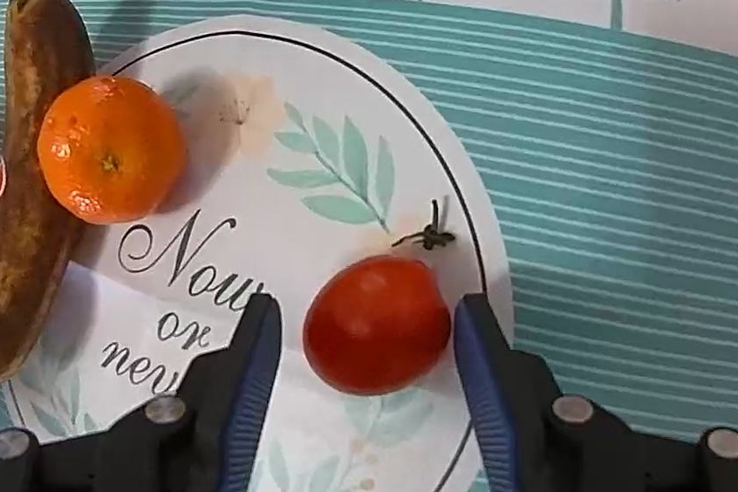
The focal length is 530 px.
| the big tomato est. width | 1.5 inches |
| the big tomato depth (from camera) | 4.7 inches |
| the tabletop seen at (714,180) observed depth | 5.0 inches |
